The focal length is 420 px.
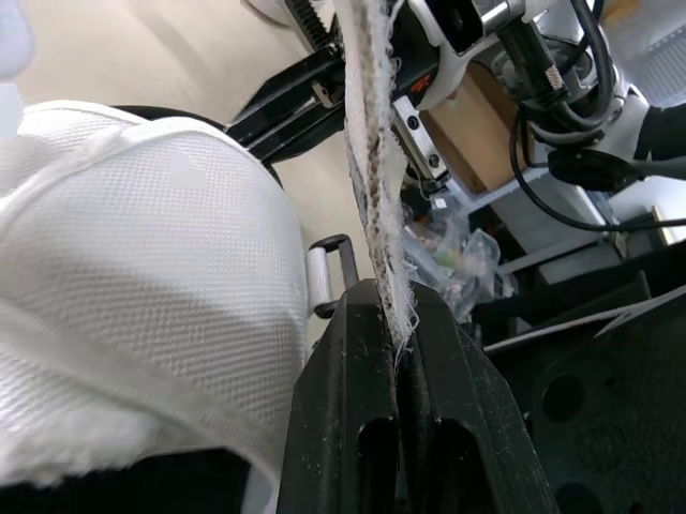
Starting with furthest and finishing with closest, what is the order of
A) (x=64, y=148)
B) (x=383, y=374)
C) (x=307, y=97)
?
1. (x=307, y=97)
2. (x=64, y=148)
3. (x=383, y=374)

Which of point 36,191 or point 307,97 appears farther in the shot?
point 307,97

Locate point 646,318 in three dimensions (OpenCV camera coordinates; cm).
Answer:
(17.5, 3.5, 24.0)

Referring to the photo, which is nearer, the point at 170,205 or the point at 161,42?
the point at 170,205

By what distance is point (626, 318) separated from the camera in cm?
25.6

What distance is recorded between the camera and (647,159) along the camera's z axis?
12.13 inches

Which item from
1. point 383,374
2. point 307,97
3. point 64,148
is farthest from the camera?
point 307,97

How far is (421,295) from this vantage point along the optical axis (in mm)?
76

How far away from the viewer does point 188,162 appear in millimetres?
109

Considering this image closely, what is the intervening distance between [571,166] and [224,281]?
1.076 feet

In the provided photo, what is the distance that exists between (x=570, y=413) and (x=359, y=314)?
23.6 cm

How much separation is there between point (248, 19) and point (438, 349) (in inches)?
10.30

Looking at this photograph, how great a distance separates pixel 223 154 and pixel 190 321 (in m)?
0.057

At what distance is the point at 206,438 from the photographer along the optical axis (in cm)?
7.4

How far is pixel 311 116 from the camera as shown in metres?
0.169

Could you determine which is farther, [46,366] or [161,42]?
[161,42]

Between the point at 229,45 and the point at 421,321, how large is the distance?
0.229 metres

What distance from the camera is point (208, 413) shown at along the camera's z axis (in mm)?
75

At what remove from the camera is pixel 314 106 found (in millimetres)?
168

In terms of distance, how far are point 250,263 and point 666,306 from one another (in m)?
0.242

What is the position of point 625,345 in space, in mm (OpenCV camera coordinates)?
(163, 51, 242)

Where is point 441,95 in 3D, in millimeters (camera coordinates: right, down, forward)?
(46, -76, 197)

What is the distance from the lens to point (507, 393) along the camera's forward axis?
2.49 inches
